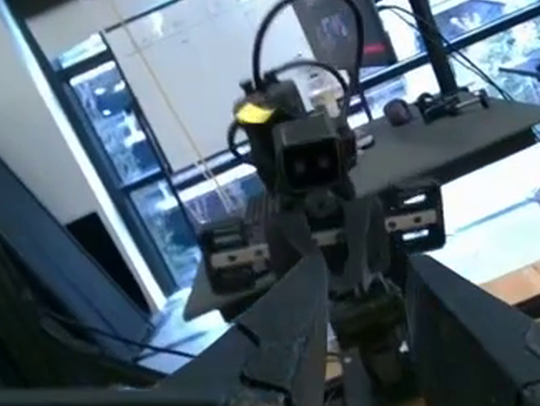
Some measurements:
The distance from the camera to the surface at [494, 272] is 2.3m.
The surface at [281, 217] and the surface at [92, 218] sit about 3.3m from each other.
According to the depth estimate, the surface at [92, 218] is 3.5m from the camera.
